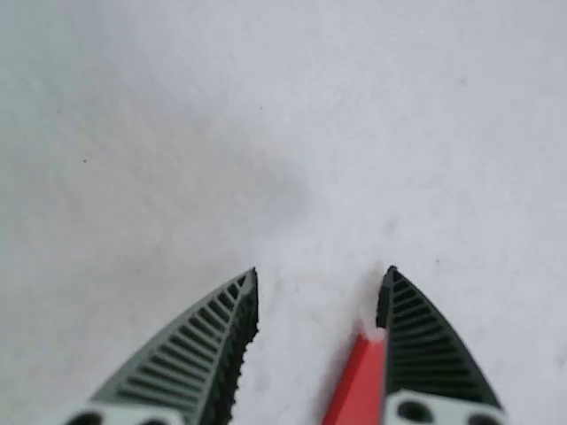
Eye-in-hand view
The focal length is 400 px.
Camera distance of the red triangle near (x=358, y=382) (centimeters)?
15 centimeters.
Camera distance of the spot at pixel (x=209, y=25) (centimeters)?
15 centimeters.
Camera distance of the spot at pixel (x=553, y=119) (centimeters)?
20 centimeters.
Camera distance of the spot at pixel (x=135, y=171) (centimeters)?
14 centimeters.
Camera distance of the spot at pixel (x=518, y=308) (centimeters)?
18 centimeters.
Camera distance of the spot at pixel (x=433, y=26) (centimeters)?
18 centimeters.
